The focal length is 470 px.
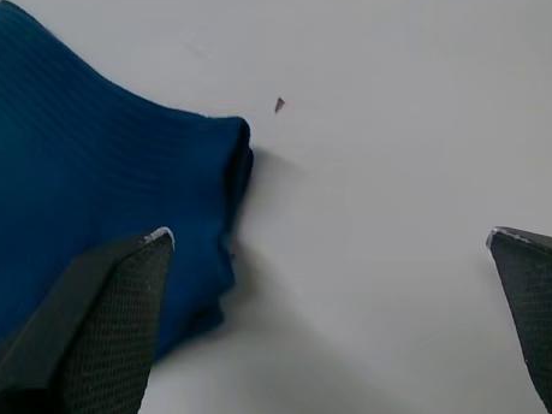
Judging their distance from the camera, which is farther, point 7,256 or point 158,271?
point 7,256

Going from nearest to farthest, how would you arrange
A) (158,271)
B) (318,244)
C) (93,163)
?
(158,271)
(318,244)
(93,163)

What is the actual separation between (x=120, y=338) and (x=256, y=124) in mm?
104

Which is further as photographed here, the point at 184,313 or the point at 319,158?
the point at 319,158

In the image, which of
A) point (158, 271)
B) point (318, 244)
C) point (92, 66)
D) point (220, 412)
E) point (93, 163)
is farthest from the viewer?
point (92, 66)

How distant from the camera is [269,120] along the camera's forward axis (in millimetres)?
164

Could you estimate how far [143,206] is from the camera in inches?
5.84

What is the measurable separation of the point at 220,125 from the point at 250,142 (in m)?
0.012

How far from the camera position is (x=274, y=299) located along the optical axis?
0.431ft

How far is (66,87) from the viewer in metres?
0.184

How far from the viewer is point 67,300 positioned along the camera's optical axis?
67mm

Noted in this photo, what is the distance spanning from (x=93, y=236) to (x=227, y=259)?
45mm

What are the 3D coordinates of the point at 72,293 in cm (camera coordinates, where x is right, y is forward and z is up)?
(-2.9, 6.9, -1.2)

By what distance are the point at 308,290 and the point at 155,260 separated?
52 mm

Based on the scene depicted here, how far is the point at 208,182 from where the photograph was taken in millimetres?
147

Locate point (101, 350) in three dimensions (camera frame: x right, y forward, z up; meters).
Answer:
(-0.024, 0.067, -0.020)

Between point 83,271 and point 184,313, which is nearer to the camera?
point 83,271

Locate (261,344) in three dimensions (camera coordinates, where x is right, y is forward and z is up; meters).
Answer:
(-0.004, 0.125, -0.036)

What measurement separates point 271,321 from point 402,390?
0.038 m

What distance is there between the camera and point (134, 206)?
0.489ft

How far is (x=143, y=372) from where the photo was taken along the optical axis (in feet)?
0.280

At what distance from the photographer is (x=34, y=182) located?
163mm
